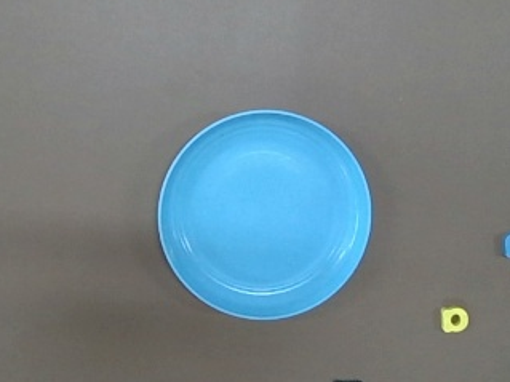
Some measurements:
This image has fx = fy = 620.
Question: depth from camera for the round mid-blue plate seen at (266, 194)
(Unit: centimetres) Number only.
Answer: 59.0

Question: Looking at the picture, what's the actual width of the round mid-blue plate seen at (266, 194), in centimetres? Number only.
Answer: 19.6

